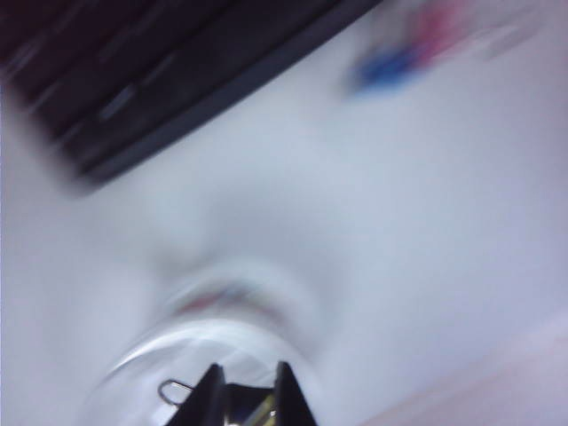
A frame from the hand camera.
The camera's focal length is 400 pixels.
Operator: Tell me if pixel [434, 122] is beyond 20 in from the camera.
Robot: no
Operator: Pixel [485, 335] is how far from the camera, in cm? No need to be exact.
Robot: 22 cm
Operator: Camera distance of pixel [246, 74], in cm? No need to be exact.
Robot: 18 cm
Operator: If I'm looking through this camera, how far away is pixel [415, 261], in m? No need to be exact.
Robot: 0.22 m
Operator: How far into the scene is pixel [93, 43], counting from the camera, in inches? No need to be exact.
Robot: 7 in
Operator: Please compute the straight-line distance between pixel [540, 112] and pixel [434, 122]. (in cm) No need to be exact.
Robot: 5 cm
